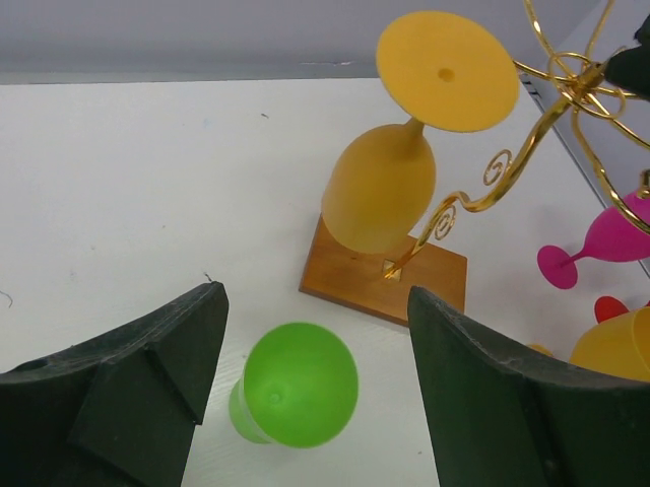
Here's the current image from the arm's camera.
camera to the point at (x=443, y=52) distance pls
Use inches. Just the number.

7.8

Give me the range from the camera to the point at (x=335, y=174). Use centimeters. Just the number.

29.4

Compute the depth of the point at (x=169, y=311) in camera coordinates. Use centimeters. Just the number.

11.0

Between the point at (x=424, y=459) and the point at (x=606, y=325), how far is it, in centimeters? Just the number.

24.4

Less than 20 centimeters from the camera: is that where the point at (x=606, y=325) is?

no

